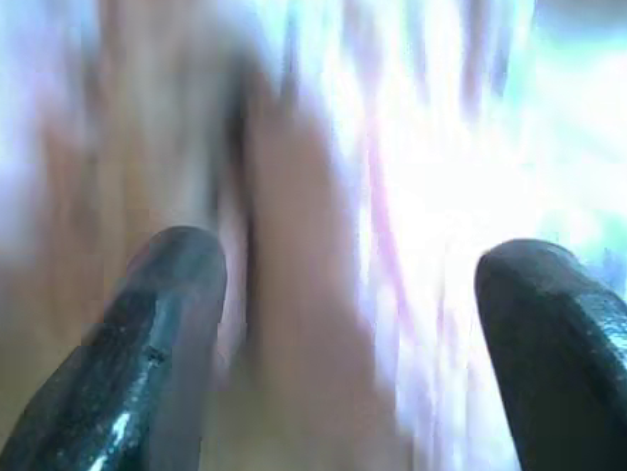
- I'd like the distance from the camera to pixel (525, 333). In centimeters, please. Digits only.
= 8.1
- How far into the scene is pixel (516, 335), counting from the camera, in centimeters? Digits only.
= 8.5
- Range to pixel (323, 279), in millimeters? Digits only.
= 261
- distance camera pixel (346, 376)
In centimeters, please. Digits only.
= 28.0
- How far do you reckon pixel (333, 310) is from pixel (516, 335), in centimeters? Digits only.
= 18.5
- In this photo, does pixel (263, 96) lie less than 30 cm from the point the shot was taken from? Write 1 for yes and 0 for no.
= 1
